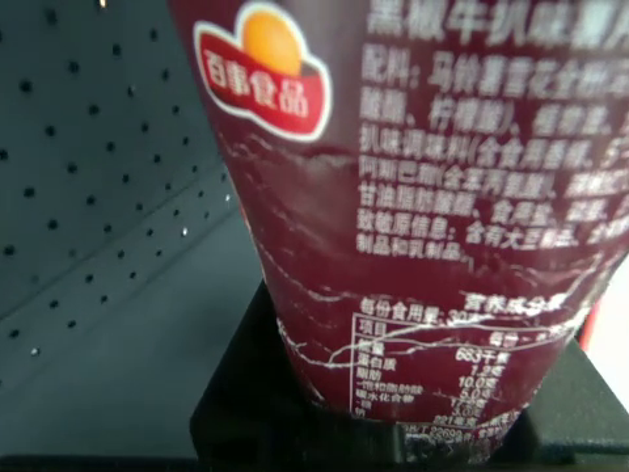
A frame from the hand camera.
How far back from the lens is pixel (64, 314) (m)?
0.283
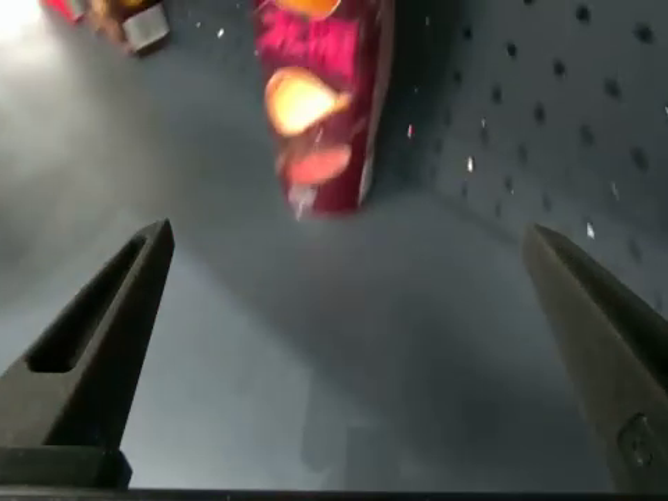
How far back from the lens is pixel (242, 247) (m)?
0.316
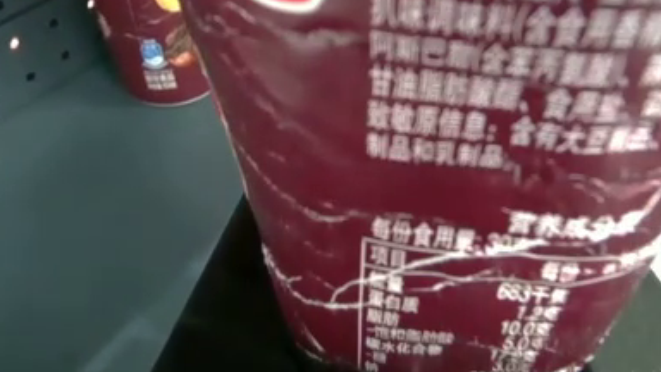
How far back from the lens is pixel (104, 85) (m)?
0.350
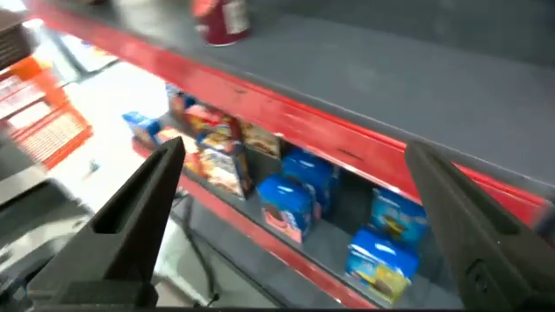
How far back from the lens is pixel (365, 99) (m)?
0.251
